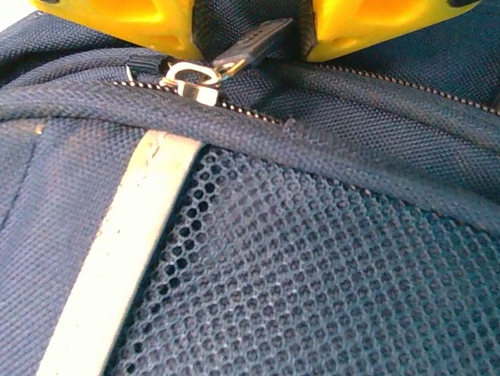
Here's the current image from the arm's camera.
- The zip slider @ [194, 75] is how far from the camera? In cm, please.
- I'd say 7 centimeters.
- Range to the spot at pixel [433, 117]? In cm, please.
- 7 centimeters.
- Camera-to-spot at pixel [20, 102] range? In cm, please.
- 6 centimeters.
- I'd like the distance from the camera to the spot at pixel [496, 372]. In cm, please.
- That's 5 centimeters.
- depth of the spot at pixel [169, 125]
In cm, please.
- Approximately 6 centimeters.
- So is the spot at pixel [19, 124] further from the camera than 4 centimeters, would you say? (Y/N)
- Y.
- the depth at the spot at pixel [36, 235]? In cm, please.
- It's roughly 6 centimeters from the lens.
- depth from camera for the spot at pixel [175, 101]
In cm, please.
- Its depth is about 6 centimeters.
